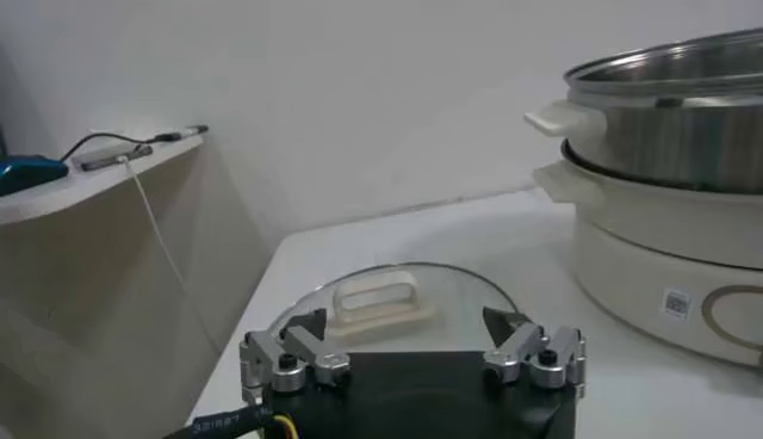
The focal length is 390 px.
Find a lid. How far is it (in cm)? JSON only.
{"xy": [403, 307], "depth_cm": 39.6}
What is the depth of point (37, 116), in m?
0.674
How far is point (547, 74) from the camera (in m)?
0.638
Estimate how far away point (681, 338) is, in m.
0.309
